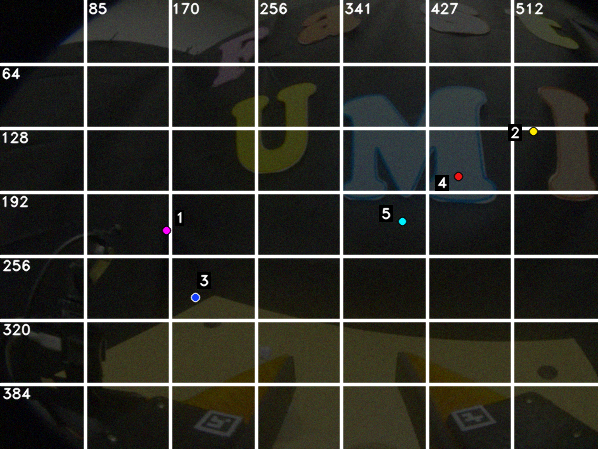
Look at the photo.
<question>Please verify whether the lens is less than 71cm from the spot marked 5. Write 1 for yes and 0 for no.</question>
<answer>1</answer>
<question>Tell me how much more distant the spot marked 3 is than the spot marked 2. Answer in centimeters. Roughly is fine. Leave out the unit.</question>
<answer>66</answer>
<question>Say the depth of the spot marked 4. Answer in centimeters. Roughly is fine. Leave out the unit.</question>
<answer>43</answer>
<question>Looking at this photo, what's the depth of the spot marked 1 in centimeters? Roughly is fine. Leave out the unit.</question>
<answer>97</answer>
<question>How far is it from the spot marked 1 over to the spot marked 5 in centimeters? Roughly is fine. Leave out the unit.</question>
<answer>91</answer>
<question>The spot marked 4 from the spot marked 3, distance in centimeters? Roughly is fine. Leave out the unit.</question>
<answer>105</answer>
